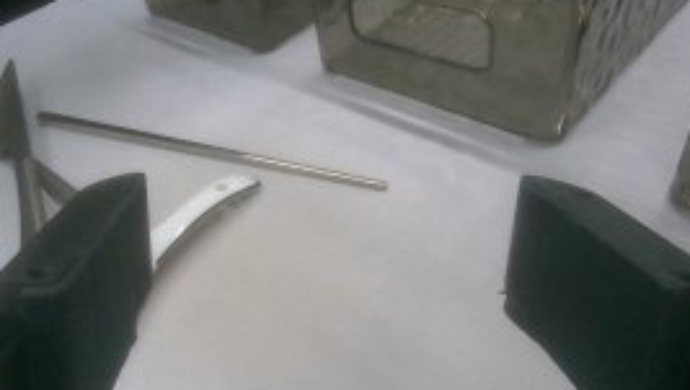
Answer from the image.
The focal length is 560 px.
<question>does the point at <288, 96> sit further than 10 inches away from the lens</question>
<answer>Yes.</answer>
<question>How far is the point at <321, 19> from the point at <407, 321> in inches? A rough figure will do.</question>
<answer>7 inches.</answer>
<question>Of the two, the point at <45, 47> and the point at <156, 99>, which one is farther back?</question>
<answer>The point at <45, 47>.</answer>
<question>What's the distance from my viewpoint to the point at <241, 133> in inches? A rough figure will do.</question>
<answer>12 inches.</answer>
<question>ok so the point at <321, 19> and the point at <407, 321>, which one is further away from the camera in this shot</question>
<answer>The point at <321, 19>.</answer>
